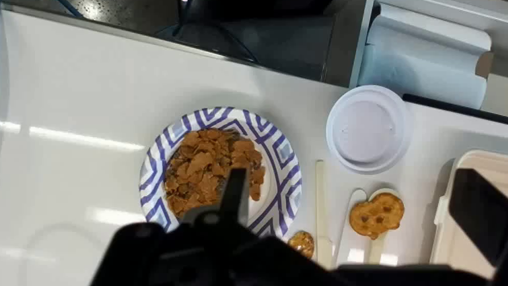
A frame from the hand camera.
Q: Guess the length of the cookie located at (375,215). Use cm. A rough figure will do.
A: 6 cm
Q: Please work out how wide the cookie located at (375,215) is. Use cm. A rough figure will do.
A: 4 cm
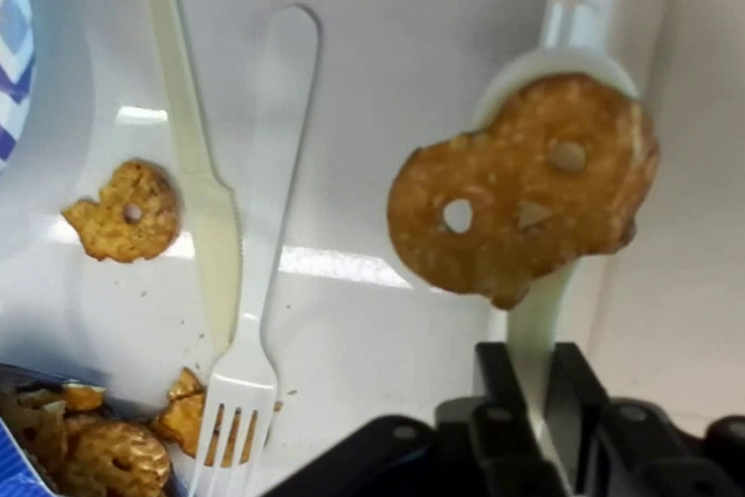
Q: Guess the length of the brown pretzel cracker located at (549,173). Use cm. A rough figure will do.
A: 6 cm
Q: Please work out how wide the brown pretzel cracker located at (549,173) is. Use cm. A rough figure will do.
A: 4 cm
